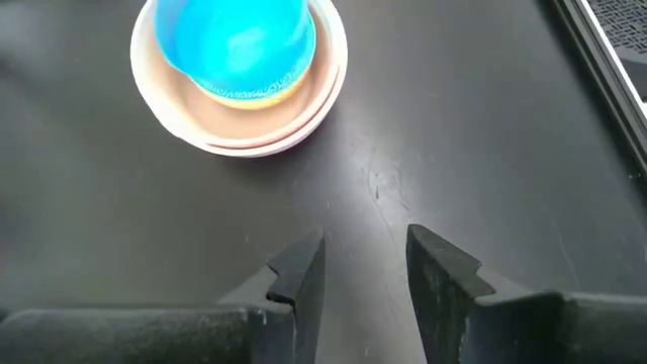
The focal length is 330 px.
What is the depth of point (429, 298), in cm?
8.5
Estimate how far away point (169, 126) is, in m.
0.280
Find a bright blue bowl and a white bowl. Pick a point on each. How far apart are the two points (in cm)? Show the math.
Bright blue bowl: pixel (239, 43), depth ≈ 27.1 cm
White bowl: pixel (169, 110), depth ≈ 28.6 cm
Difference across the image ≈ 8.3 cm
Depth difference = 28.6 - 27.1 = 1.5 cm
Distance = √(difference across the image² + depth difference²) = √(8.3² + 1.5²) = 8.4 cm
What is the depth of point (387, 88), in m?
0.409
